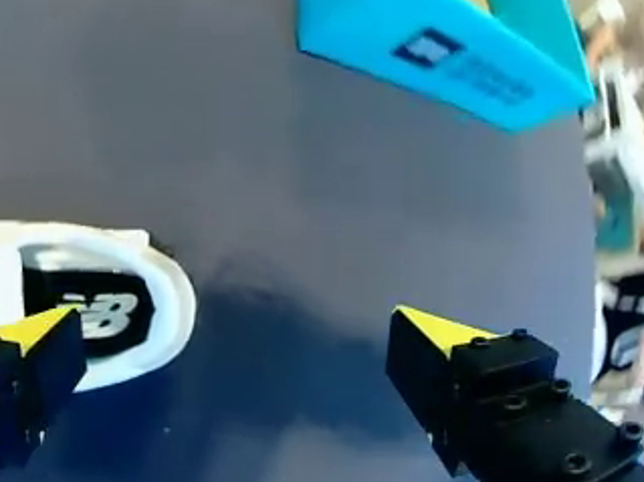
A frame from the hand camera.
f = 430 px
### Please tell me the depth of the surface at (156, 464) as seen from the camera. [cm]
26.8

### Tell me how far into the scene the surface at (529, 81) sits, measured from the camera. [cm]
41.2

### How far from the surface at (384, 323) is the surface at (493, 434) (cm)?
32.1

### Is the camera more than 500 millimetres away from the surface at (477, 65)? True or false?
false

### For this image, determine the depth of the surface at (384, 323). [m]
0.389

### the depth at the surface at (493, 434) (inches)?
2.8

